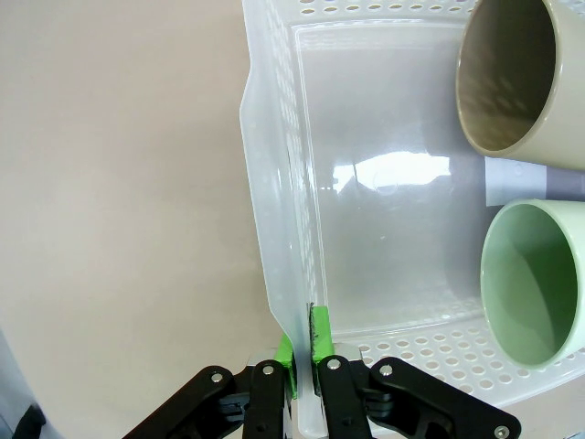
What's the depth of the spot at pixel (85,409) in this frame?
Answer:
Approximately 28 cm
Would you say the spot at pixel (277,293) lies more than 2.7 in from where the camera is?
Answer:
Yes
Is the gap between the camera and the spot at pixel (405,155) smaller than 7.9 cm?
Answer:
No
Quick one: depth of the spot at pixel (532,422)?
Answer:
Approximately 22 cm
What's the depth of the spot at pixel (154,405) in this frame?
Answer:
Approximately 26 cm
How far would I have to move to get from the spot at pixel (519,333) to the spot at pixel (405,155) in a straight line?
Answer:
Approximately 13 cm
